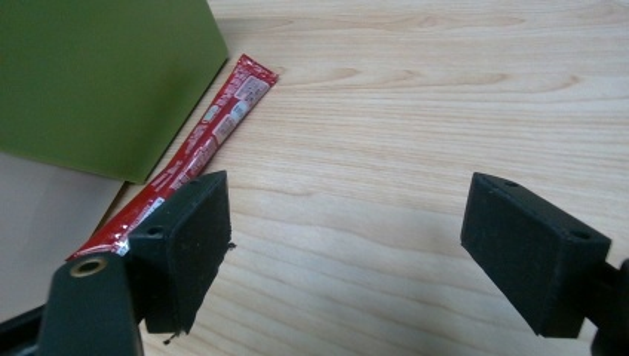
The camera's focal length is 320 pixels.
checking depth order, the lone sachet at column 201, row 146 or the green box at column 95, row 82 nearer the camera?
The green box.
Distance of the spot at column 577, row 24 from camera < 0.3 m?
Yes.
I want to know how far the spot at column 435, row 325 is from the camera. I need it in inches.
4.4 in.
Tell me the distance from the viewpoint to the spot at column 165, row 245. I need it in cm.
6.4 cm.
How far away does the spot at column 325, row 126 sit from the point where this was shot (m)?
0.180 m.
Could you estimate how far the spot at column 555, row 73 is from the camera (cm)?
17.3 cm.
